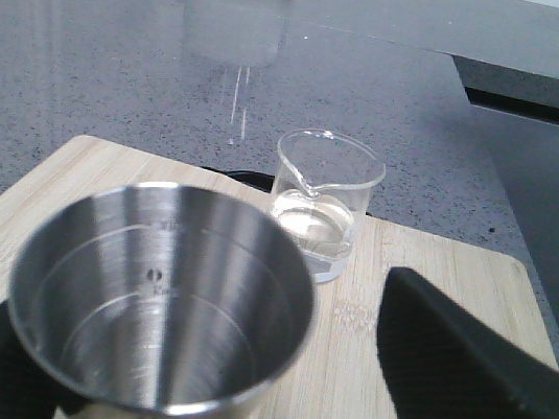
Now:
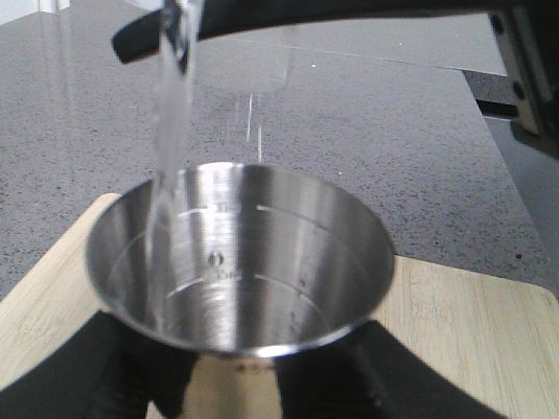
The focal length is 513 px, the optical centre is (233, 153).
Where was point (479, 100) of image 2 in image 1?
[466, 86]
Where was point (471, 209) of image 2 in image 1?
[449, 183]
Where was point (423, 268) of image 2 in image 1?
[396, 230]
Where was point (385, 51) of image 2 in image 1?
[377, 30]
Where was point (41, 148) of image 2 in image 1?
[17, 89]
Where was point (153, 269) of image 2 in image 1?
moved
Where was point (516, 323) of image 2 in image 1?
[483, 287]
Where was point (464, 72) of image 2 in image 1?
[454, 57]
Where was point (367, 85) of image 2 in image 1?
[356, 60]
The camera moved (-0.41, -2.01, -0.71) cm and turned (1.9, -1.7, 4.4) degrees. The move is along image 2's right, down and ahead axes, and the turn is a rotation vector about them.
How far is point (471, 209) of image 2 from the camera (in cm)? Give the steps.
Same point in image 1: (449, 183)
Lens distortion: small
Without the rotation = (449, 183) rotated by (-1.9, 1.7, -4.4) degrees = (470, 183)
Shift in y = 183 - 209 = -26 px
Pixels from centre = 183 - 153 = 30 px
Depth = (focal length * move down - pixels from centre * move ahead) / shift = (513 * (-2.01) - 30 * (-0.71)) / (-26) = (-1031.13 - (-21.3)) / (-26) = -1009.83 / (-26) = 38.8 cm
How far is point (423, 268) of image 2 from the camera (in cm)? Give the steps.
Same point in image 1: (396, 230)
Lens distortion: small
Without the rotation = (396, 230) rotated by (-1.9, 1.7, -4.4) degrees = (420, 235)
Shift in y = 235 - 268 = -33 px
Pixels from centre = 235 - 153 = 82 px
Depth = (focal length * move down - pixels from centre * move ahead) / shift = (513 * (-2.01) - 82 * (-0.71)) / (-33) = (-1031.13 - (-58.22)) / (-33) = -972.91 / (-33) = 29.5 cm
